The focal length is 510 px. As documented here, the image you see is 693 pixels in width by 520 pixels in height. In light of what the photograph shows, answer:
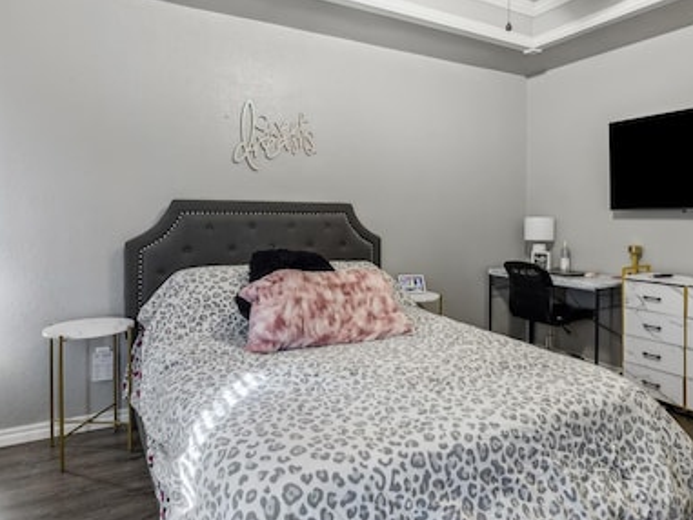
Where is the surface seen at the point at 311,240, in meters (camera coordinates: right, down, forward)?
(-0.21, -0.14, 3.29)

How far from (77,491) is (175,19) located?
8.01 ft

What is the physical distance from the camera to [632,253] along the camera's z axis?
350 cm

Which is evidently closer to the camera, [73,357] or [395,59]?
[73,357]

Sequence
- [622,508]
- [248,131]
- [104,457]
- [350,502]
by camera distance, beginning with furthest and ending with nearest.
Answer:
1. [248,131]
2. [104,457]
3. [622,508]
4. [350,502]

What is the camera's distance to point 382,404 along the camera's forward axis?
152 cm

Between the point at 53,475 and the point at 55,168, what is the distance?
1488 mm

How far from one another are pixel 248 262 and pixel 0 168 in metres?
1.33

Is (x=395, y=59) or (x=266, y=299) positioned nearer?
(x=266, y=299)

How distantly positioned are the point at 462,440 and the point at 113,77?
8.54 ft

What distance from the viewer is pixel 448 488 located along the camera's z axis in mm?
1318

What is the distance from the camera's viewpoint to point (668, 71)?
3.20 m

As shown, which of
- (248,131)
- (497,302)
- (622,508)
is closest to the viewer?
(622,508)

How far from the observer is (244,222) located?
310 cm

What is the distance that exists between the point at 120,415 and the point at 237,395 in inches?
67.3

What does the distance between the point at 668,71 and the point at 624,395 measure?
264 cm

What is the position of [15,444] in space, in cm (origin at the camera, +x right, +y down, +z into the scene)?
(-167, 92, 279)

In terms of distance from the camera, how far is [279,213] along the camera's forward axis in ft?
10.6

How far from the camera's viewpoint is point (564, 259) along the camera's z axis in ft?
12.8

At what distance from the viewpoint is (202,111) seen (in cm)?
301

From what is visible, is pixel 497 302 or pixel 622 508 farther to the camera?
pixel 497 302

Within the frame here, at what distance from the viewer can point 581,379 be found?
169 centimetres

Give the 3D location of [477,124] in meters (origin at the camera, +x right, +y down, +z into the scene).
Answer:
(1.08, -1.13, 4.03)
